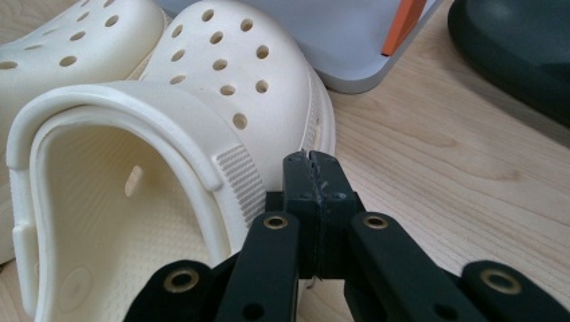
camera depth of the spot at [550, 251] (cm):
13.2
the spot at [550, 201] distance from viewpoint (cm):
14.2
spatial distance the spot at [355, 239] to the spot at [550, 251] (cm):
12.4
